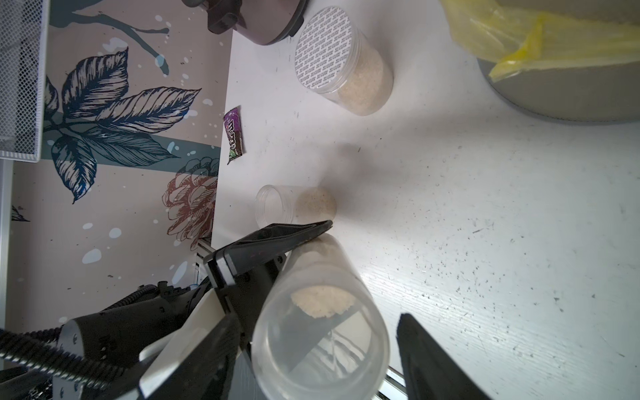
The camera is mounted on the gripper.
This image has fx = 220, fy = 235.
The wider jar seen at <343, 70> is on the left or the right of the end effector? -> My answer: right.
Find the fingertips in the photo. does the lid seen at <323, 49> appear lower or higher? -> The lid seen at <323, 49> is higher in the photo.
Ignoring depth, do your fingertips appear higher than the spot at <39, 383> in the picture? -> Yes.
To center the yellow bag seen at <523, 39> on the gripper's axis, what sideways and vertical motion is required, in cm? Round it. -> The sideways and vertical offset from the gripper's axis to the yellow bag seen at <523, 39> is 10 cm right and 10 cm up.
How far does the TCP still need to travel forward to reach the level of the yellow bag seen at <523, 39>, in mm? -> Close to 70 mm.
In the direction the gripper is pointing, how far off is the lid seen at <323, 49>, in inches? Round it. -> 9 in more.
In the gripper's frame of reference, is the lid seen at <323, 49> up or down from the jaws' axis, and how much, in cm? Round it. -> The up/down offset of the lid seen at <323, 49> from the tool axis, in the gripper's frame, is 11 cm up.
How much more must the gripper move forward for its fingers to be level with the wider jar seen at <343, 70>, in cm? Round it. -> The wider jar seen at <343, 70> is 21 cm ahead.
